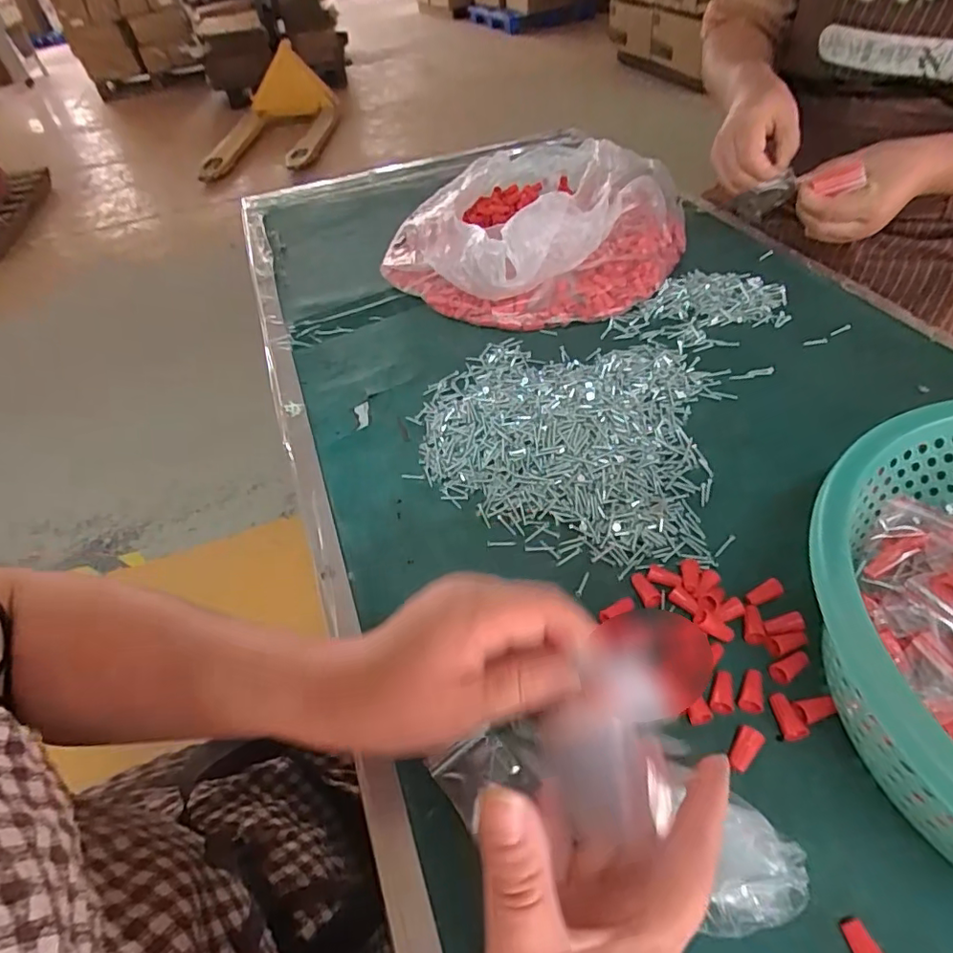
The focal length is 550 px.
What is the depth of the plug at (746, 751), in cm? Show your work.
Endpoints: (755, 729), (733, 771)
Physical span ≈ 2.5 cm
Apparent span = √((755 − 733)² + (771 − 729)²) = 47 px
Distance from the camera = focal length × physical span ÷ apparent span = 550 × 2.5 ÷ 47 = 29.3 cm
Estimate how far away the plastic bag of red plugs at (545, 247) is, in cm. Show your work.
Endpoints: (380, 264), (684, 220)
Physical span ≈ 35.9 cm
Apparent span = √((684 − 380)² + (264 − 220)²) = 307 px
Distance from the camera = focal length × physical span ÷ apparent span = 550 × 35.9 ÷ 307 = 64.3 cm
